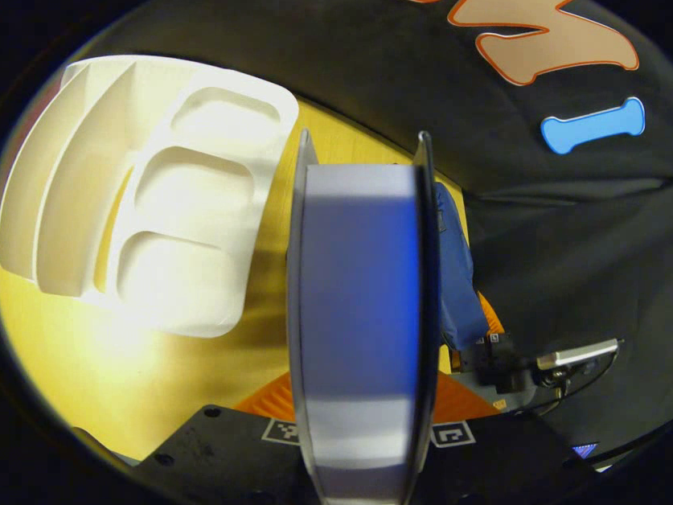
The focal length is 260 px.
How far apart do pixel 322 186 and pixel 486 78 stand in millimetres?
382

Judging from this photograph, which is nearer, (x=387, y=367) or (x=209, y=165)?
(x=387, y=367)

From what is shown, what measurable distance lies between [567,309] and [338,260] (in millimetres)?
863

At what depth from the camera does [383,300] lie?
68 millimetres

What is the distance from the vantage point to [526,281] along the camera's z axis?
1.738ft

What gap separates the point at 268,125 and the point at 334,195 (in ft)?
0.55

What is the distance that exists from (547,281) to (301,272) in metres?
0.70

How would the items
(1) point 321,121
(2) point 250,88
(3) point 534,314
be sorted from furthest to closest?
(3) point 534,314 > (1) point 321,121 > (2) point 250,88

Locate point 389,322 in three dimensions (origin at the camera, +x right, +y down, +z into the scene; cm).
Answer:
(1.4, 2.2, 6.7)

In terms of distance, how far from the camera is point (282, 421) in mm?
70

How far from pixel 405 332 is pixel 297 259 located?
0.124 ft

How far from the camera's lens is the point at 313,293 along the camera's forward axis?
0.07 meters

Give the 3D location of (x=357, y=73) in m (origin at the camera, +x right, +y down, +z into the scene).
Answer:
(0.020, -0.311, 0.304)

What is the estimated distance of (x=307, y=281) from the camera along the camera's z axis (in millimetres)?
70

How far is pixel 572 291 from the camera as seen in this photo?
48.2cm

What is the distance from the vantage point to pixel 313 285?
70mm

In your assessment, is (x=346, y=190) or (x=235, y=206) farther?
(x=235, y=206)

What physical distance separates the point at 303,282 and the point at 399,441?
0.07m

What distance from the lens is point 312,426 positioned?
6.5 centimetres

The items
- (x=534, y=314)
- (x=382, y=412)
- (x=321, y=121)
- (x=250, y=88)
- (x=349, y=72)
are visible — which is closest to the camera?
(x=382, y=412)

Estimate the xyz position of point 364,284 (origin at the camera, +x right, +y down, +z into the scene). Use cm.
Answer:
(0.7, 1.0, 6.9)

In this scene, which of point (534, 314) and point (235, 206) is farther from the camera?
point (534, 314)

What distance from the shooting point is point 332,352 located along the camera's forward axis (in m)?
0.07
